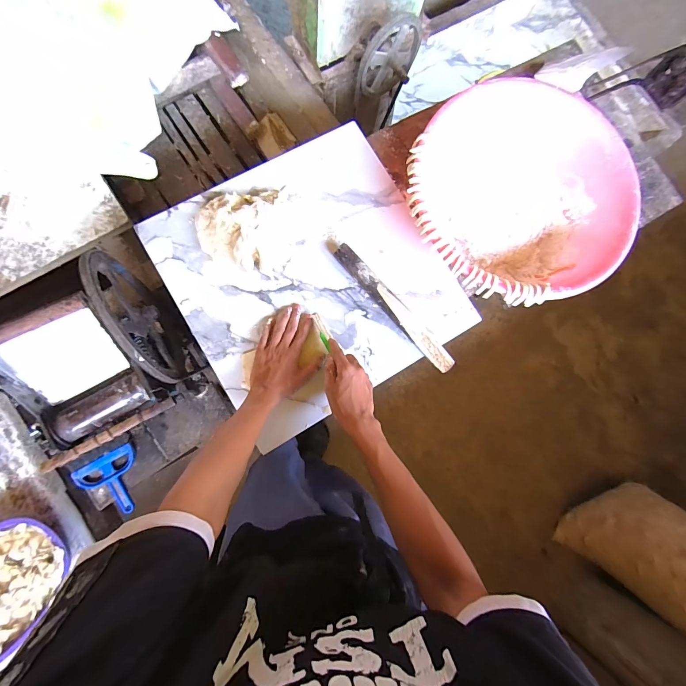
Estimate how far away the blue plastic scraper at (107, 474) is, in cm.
74.5
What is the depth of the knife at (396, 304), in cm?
60.9
